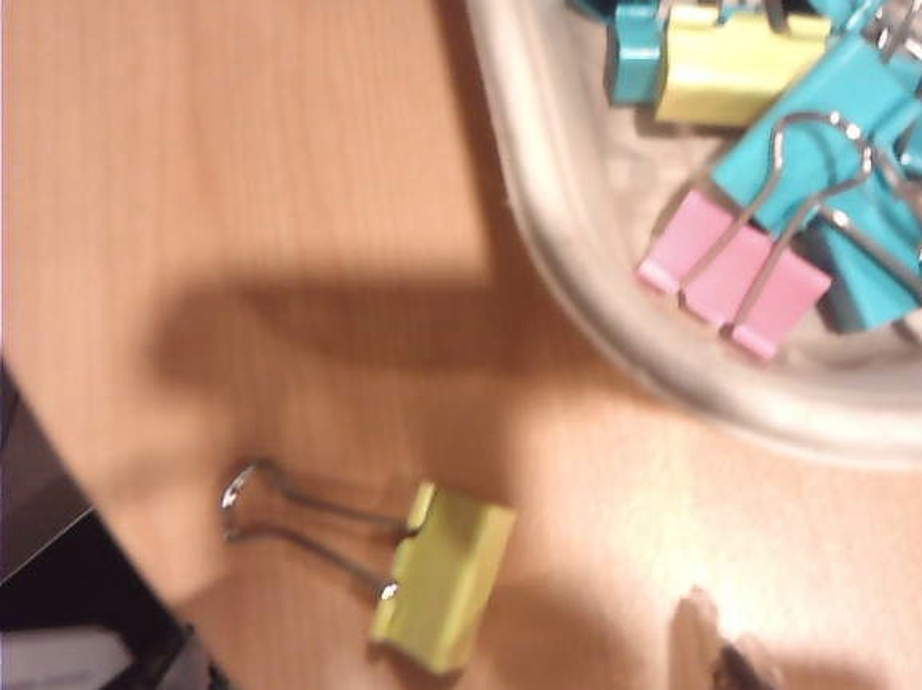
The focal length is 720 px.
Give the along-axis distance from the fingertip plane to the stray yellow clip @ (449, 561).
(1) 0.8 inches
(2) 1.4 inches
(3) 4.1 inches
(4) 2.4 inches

(1)

